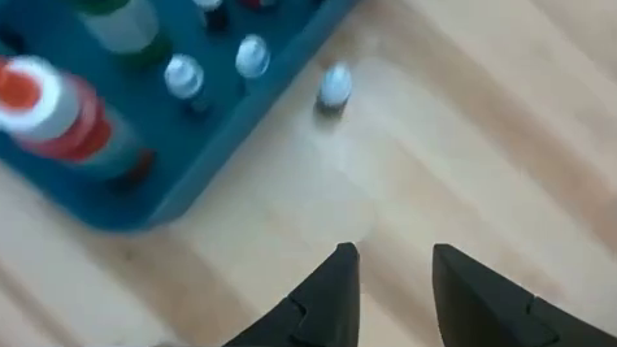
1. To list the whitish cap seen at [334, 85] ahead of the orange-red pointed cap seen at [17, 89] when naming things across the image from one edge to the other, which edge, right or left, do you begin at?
right
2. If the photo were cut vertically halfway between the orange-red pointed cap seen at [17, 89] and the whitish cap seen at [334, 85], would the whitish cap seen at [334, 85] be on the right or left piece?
right
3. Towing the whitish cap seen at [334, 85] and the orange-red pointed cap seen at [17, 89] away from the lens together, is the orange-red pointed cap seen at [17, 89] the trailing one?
yes
